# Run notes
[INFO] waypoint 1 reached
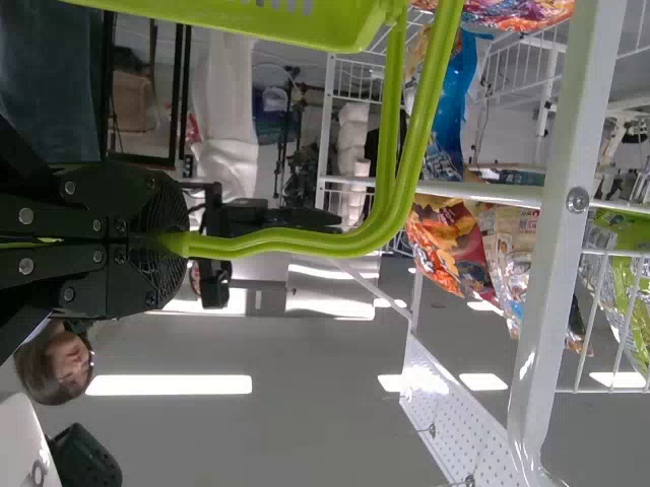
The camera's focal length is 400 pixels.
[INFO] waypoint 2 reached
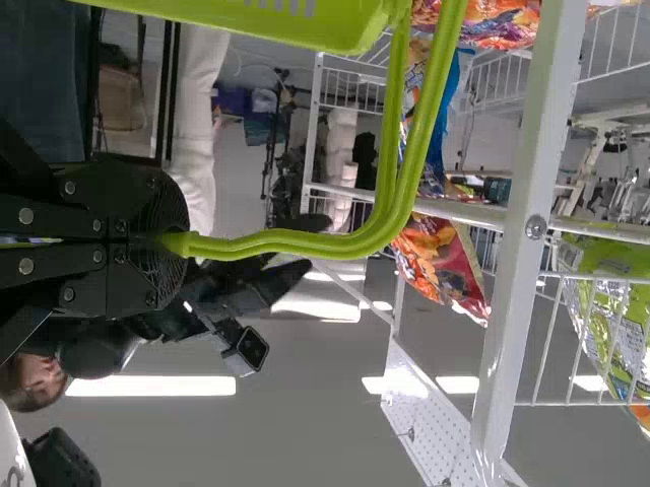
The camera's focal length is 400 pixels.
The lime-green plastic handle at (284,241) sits sixteen centimetres from the camera.
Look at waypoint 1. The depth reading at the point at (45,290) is twelve centimetres.
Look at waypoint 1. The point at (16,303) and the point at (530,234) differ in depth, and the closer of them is the point at (16,303).
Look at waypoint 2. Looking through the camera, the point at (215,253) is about sixteen centimetres away.
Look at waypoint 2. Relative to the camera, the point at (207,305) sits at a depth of thirty-eight centimetres.
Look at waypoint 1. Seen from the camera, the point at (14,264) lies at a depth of ten centimetres.
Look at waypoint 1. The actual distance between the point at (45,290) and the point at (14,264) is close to two centimetres.
